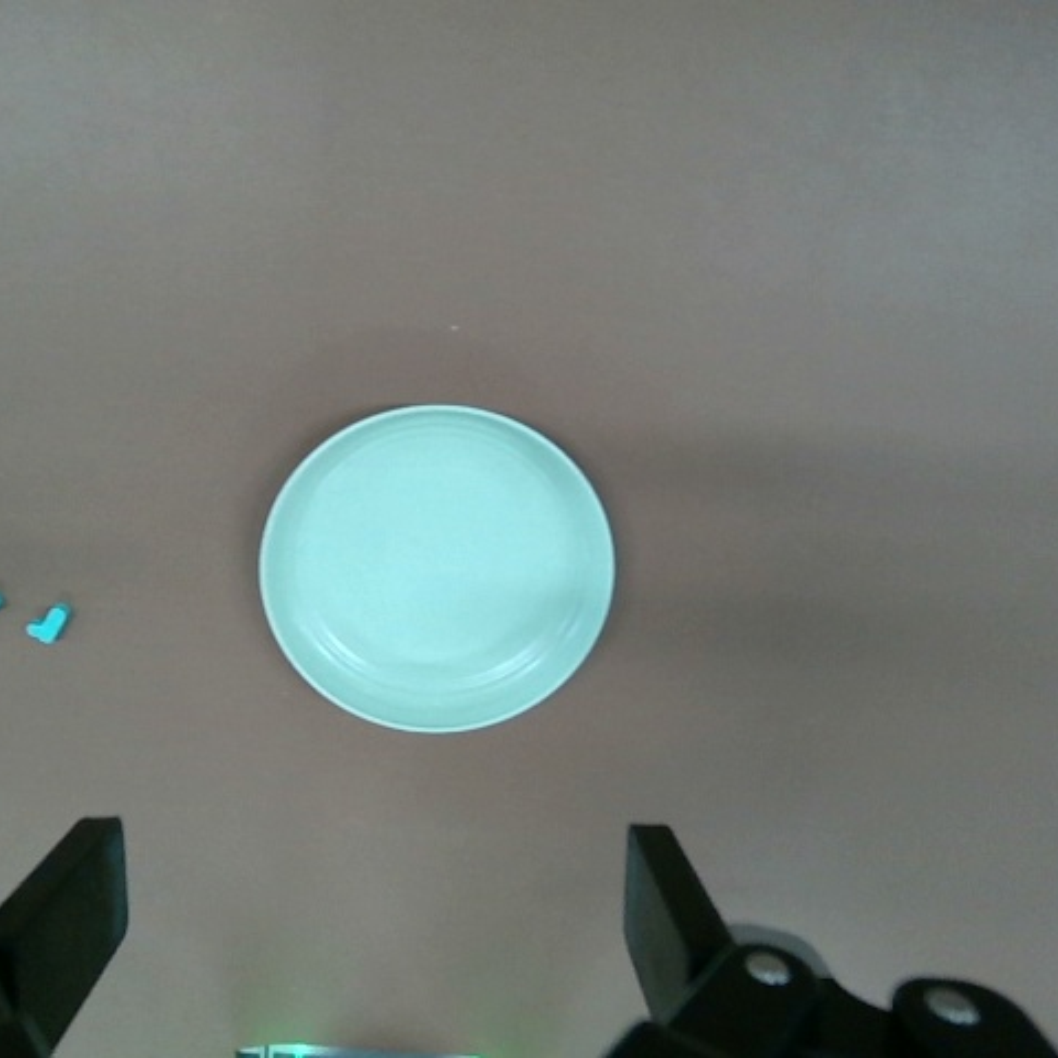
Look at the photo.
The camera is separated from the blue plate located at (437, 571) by 50.1 cm.
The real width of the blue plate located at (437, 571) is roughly 19.8 cm.
